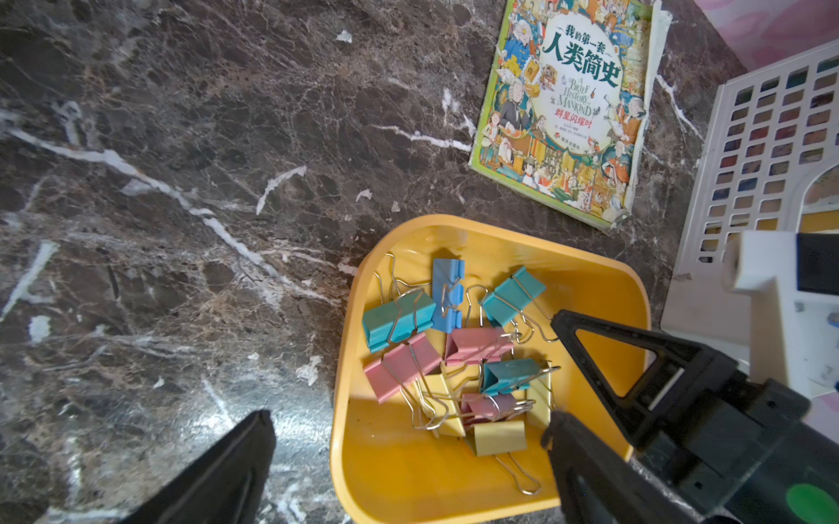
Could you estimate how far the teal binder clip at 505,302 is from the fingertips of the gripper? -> My estimate: 16.1 cm.
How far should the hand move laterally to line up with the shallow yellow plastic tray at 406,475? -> 0.2 cm left or so.
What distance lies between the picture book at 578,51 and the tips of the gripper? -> I estimate 34.2 cm.
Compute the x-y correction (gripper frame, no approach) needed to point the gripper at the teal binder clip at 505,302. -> It's 7.7 cm right and 4.6 cm down in the gripper's frame.
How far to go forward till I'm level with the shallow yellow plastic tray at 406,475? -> Estimated 4.6 cm.
